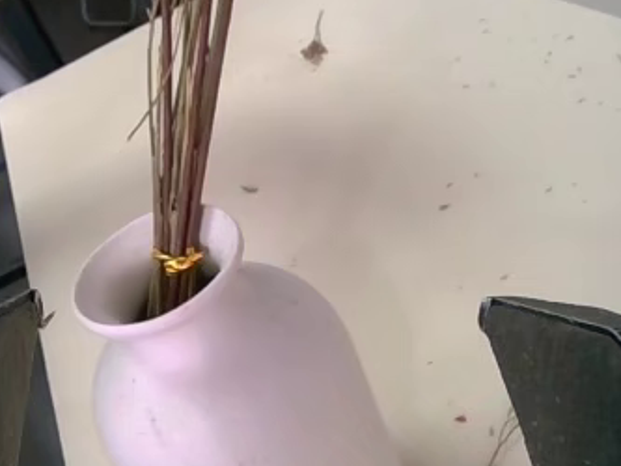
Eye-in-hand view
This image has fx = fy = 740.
How far into the scene is point <510, 245>, counting from the camera (centimeters)? A rough figure will do. Say it as you would aloud. thirty-six centimetres
i need the depth for point <431, 418>
In centimeters, please. A rough figure will do. Say it as you would aloud. thirty centimetres
What is the distance between the camera and point <536, 319> (centimeters)? A rough figure will do. Say it as you would aloud. ten centimetres
Measure how far point <510, 245> and point <431, 168> are from each other. In centimeters, please. A rough figure will do. Say it as you would aloud. eight centimetres
Camera distance of point <431, 168> (centimeters)? A rough figure will do. Say it as you would aloud. forty-three centimetres
Please determine how far apart point <271, 274> and point <53, 276> are. In centimeters, please. A rough figure will do. Say it as you would aloud. twenty-nine centimetres
i need the depth for point <271, 274>
In centimeters, please. A rough figure will do. Say it as you would aloud. twenty centimetres
